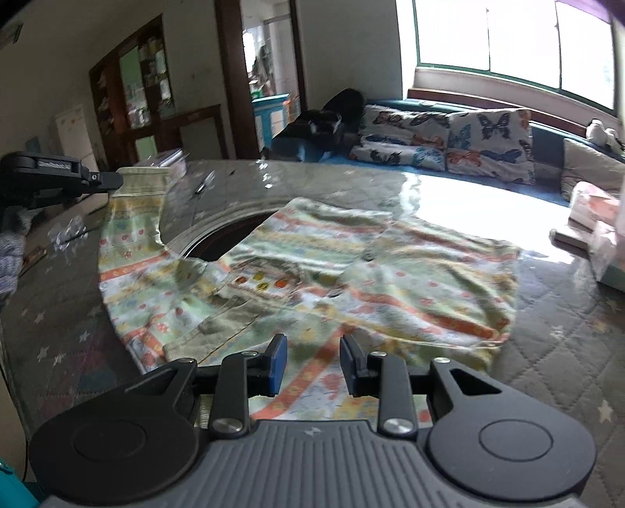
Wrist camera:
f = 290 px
Between the spot at (368, 102) and the spot at (387, 326), the one closer to the camera is the spot at (387, 326).
The camera is separated from the spot at (338, 297) by 265 mm.
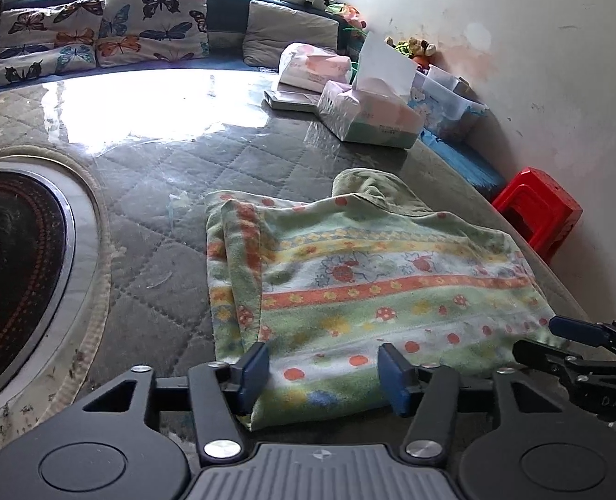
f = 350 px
Between the spot at (384, 186) and the spot at (137, 24), the one closer to the camera is the spot at (384, 186).
The camera is separated from the shiny table at (144, 104) by 359 mm.
